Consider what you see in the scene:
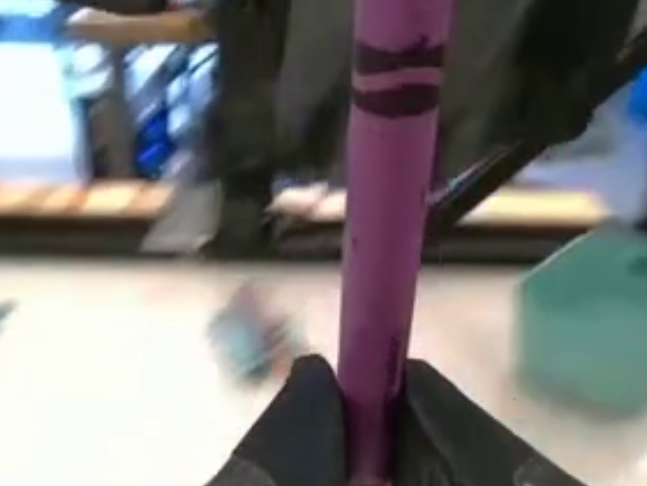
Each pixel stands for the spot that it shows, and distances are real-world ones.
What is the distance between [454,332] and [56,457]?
31.0cm

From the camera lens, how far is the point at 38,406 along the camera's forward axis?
18.79 inches

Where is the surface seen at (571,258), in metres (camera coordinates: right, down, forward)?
(0.193, 0.012, 0.590)

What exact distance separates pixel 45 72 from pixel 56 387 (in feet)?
10.67

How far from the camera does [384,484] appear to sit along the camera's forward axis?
94mm

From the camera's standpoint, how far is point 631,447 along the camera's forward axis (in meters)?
0.47

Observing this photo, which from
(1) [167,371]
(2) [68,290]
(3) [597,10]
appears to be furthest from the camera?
(2) [68,290]

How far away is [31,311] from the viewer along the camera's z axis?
0.58 meters

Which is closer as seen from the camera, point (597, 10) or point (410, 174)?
point (410, 174)

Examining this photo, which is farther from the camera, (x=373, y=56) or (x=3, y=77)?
(x=3, y=77)

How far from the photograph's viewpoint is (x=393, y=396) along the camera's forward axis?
9.2 cm

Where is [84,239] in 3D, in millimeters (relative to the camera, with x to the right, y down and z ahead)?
(-214, -3, 661)

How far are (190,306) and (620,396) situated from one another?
324mm

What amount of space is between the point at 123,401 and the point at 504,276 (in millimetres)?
363

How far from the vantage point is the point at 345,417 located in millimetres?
85

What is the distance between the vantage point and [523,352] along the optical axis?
1.698 feet

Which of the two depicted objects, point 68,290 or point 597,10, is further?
point 68,290

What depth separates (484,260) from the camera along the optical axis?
2.280ft

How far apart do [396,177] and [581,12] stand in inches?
4.18

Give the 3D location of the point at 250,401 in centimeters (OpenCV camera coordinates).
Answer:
(-4.9, 10.6, 49.4)

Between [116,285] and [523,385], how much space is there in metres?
0.34

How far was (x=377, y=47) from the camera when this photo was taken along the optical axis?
0.07 metres

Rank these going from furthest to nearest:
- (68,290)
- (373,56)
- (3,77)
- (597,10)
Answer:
(3,77)
(68,290)
(597,10)
(373,56)
